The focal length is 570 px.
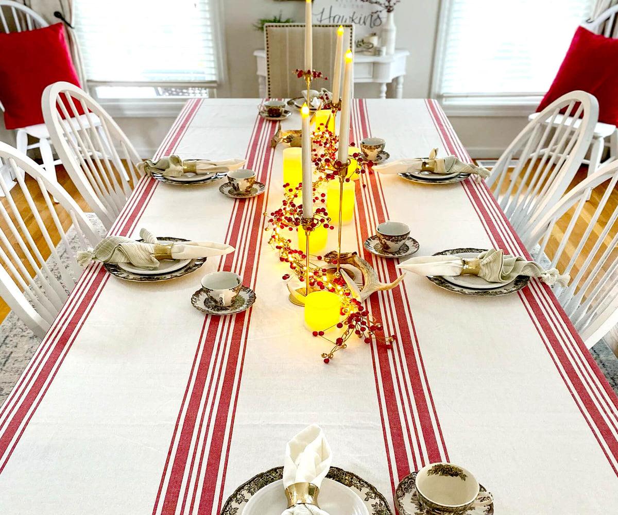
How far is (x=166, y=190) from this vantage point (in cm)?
161

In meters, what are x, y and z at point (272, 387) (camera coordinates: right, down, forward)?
(-0.06, 0.21, 0.93)

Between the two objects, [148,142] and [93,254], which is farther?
[148,142]

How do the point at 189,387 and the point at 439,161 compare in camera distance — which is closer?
the point at 189,387

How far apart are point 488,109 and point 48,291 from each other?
3052 mm

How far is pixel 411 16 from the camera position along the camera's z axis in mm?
3367

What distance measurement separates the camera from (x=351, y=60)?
986mm

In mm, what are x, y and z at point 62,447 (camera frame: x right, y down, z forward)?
(-356, 275, 828)

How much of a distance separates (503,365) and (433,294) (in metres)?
0.23

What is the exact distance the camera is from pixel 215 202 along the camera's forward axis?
5.08ft

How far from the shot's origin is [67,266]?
258 centimetres

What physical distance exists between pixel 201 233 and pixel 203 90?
8.30 feet

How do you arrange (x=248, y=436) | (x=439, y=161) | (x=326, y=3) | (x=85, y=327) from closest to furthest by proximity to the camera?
(x=248, y=436) < (x=85, y=327) < (x=439, y=161) < (x=326, y=3)

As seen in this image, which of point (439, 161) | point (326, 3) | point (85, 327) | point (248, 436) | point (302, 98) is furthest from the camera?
point (326, 3)

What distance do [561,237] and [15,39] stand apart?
3.02 metres

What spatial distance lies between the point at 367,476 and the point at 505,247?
724 mm

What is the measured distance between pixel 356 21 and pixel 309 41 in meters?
2.14

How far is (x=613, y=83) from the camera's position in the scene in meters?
3.03

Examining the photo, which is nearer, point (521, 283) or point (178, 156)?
point (521, 283)

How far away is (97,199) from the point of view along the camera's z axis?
169cm

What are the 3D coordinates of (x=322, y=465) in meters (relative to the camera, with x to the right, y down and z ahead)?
(0.02, 0.27, 0.74)

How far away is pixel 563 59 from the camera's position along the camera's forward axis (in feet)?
10.8

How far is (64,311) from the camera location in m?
1.11
